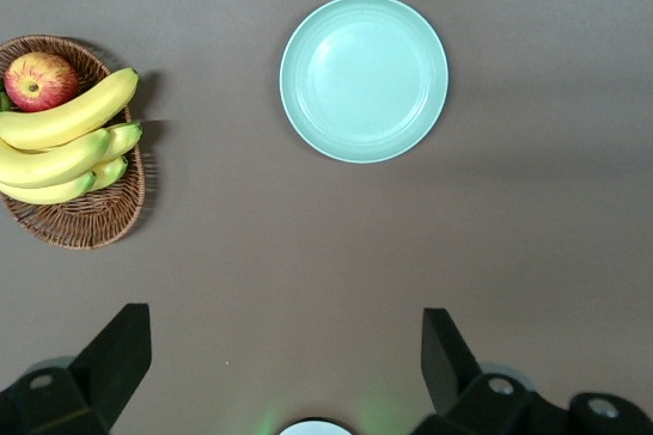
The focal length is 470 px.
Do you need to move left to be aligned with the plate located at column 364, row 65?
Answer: nope
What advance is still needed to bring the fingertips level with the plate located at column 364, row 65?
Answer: about 41.5 centimetres
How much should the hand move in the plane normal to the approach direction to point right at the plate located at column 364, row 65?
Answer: 6.8 centimetres to the right; 14.1 centimetres up
